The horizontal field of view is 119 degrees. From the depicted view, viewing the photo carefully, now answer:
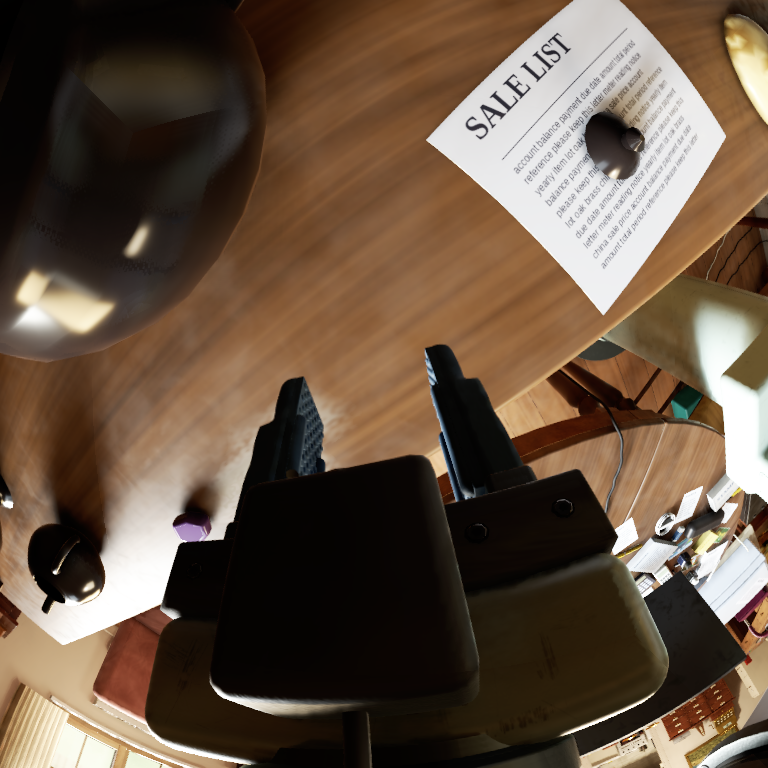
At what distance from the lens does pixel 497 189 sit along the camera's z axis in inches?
6.95

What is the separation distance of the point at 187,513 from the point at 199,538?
0.021 metres

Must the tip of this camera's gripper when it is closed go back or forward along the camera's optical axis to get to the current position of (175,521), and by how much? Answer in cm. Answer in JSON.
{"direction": "forward", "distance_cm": 8.4}

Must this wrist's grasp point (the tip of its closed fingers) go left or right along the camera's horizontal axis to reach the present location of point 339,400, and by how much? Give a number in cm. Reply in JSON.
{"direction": "left", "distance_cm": 2.1}

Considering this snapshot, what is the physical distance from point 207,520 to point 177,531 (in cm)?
2.9

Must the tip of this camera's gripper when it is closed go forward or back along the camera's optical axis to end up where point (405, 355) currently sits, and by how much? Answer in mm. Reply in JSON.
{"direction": "forward", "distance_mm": 54}

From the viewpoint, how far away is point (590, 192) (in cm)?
17.6

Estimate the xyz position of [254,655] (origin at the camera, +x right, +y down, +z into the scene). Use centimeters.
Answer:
(-1.5, 3.1, 3.2)

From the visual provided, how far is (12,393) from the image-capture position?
0.678 ft

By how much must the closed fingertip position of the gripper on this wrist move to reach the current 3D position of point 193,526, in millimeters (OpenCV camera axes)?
(-138, 105, 82)

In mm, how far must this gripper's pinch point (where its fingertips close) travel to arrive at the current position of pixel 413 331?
62

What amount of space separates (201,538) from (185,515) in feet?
0.071

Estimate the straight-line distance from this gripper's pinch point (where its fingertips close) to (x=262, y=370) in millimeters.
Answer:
86

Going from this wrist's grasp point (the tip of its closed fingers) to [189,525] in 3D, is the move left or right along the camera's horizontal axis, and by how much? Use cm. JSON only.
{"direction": "left", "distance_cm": 14.1}

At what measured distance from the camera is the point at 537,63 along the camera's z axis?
0.145 m

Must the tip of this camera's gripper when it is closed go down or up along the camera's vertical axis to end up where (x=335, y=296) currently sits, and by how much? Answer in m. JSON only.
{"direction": "up", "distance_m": 0.050}

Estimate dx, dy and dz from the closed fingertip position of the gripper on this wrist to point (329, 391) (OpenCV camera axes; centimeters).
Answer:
(-2.7, 0.2, 6.0)

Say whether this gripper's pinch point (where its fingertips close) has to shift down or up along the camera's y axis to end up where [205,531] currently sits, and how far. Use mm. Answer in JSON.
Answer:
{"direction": "down", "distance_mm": 110}

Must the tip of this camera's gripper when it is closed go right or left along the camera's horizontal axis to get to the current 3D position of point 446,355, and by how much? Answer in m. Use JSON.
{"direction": "right", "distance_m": 0.029}

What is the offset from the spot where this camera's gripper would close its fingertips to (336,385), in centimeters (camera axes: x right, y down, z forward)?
(-2.2, -0.1, 5.9)
